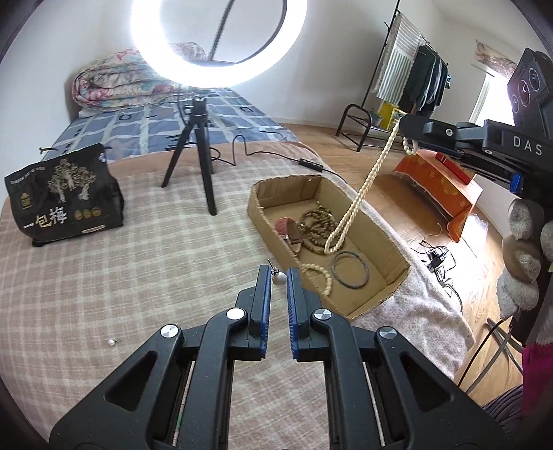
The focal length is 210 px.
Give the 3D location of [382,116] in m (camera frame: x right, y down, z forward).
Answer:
(1.085, -1.042, 1.817)

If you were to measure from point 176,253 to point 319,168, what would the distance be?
432 millimetres

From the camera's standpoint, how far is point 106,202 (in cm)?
25.1

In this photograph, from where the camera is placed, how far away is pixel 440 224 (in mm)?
1233

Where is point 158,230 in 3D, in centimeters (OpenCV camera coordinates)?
(-19.4, 2.0, 31.1)

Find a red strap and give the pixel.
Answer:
(289, 230)

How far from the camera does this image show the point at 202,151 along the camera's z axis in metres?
0.33

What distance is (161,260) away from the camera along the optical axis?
27.4 cm

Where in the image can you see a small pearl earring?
(278, 278)

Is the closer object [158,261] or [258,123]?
[158,261]

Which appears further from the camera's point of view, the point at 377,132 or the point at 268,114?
the point at 377,132

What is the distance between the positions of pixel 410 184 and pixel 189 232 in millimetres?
1779

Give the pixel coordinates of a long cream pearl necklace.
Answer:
[359, 201]

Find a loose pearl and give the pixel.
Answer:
[111,342]

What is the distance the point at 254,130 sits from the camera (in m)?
0.72

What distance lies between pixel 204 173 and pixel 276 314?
25.4cm

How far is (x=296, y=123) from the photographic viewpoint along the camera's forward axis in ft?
6.29

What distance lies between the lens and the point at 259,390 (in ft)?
0.60

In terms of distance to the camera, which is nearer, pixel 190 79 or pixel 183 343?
pixel 183 343

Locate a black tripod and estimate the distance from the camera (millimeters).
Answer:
(202,152), 330 millimeters

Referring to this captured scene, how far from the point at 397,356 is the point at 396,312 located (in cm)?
30.4

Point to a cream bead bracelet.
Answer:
(320, 277)

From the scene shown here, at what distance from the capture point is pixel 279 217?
0.39 m
